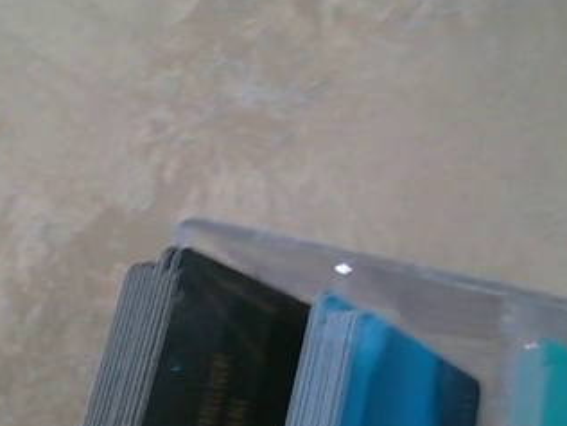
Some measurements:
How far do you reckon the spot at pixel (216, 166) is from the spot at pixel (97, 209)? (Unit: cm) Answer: 4.0 cm
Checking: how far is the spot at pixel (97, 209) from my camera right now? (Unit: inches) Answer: 8.7 in
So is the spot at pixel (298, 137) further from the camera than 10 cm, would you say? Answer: Yes
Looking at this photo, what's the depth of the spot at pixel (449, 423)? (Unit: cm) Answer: 14.8 cm
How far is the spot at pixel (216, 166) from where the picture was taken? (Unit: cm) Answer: 22.2 cm
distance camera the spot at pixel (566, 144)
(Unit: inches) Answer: 8.2 in
